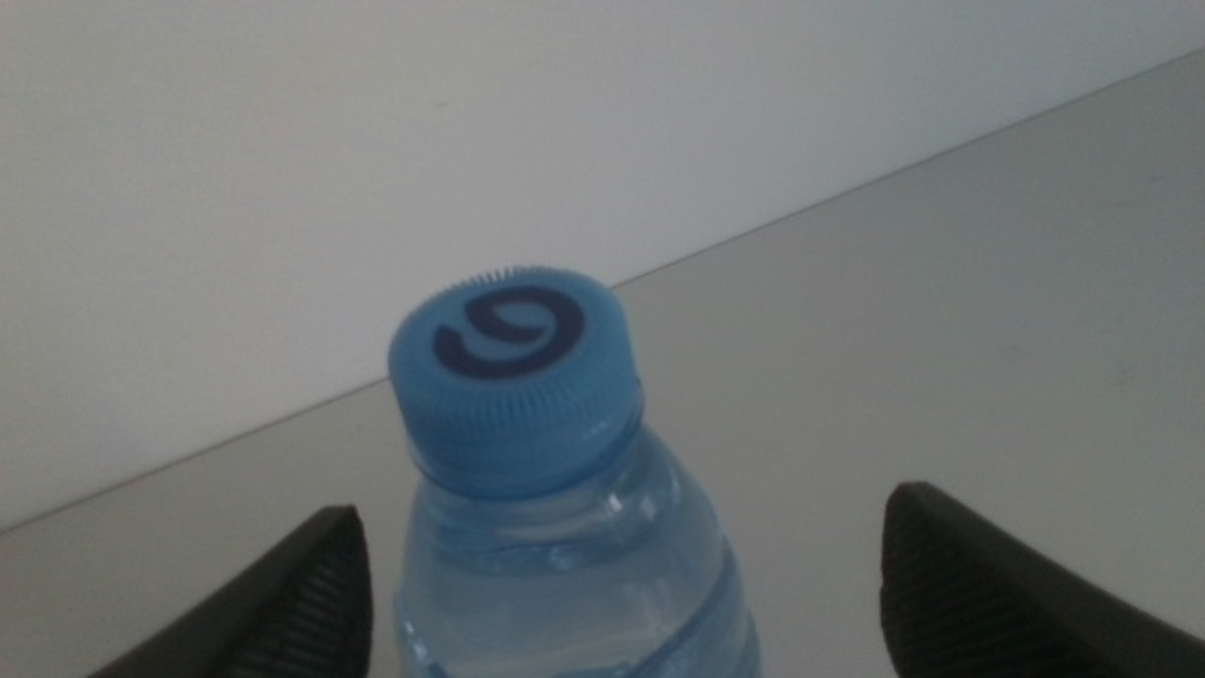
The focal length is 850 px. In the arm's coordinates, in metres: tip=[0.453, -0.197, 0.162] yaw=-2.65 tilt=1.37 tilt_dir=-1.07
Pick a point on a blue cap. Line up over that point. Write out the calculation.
Blue cap: at (513, 368)
Where the gripper would land: below the image
Error right in the image ≈ -0.052 m
Error up in the image ≈ 0.214 m
Image right, in the arm's axes = (cos(yaw), sin(yaw)) = (cos(-2.65), sin(-2.65)) = (-0.882, -0.472)
Image up, in the arm's axes = (-sin(yaw), cos(yaw)) = (0.472, -0.882)
Move = error right * image right + error up * image up = -0.052 * (-0.882, -0.472) + 0.214 * (0.472, -0.882) = (0.147, -0.164) m
Goal = tip + move = (0.453, -0.197) + (0.147, -0.164) = (0.600, -0.361) m
Length of the move = sqrt(0.147^2 + (-0.164)^2) = 0.220 m
Lined up before the move (within 0.02 m)? 0.220 >= 0.02, so no
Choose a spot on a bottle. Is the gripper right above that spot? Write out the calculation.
Bottle: at (571, 577)
Where the gripper would land: below the image
Error right in the image ≈ -0.028 m
Error up in the image ≈ 0.109 m
Image right, in the arm's axes = (cos(yaw), sin(yaw)) = (cos(-2.65), sin(-2.65)) = (-0.882, -0.472)
Image up, in the arm's axes = (-sin(yaw), cos(yaw)) = (0.472, -0.882)
Move = error right * image right + error up * image up = -0.028 * (-0.882, -0.472) + 0.109 * (0.472, -0.882) = (0.076, -0.083) m
Goal = tip + move = (0.453, -0.197) + (0.076, -0.083) = (0.529, -0.280) m
Length of the move = sqrt(0.076^2 + (-0.083)^2) = 0.113 m
Lined up (within 0.02 m)? 0.113 >= 0.02, so no
